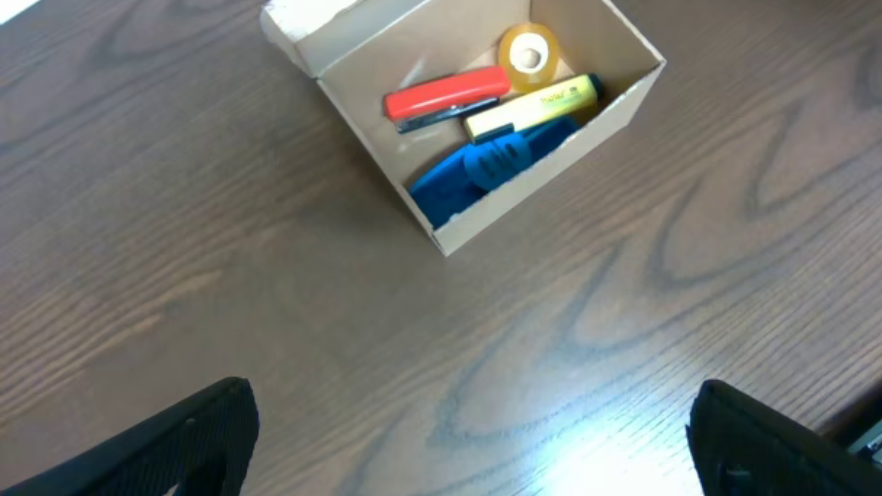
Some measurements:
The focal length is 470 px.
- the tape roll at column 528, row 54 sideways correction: 5.1 centimeters right
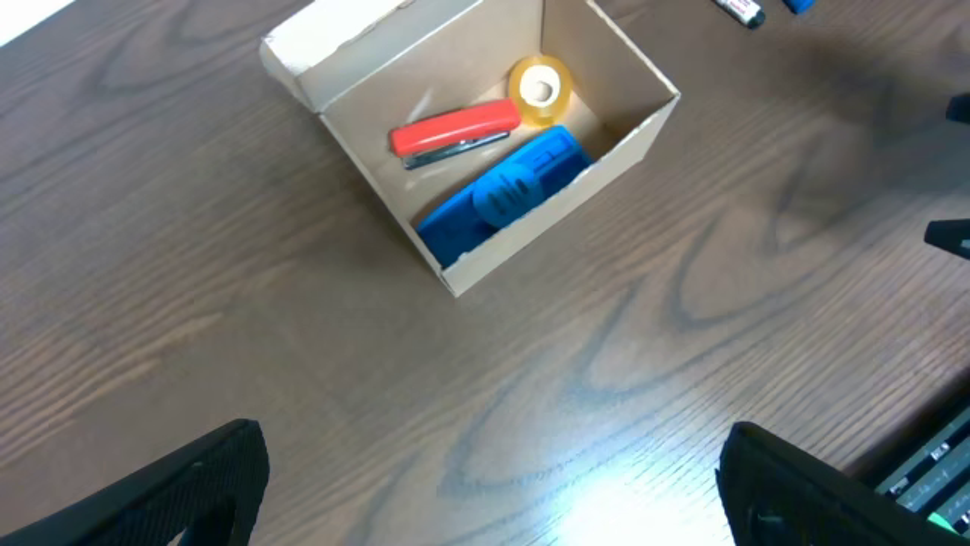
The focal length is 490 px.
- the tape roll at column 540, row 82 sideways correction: 4.2 centimeters right
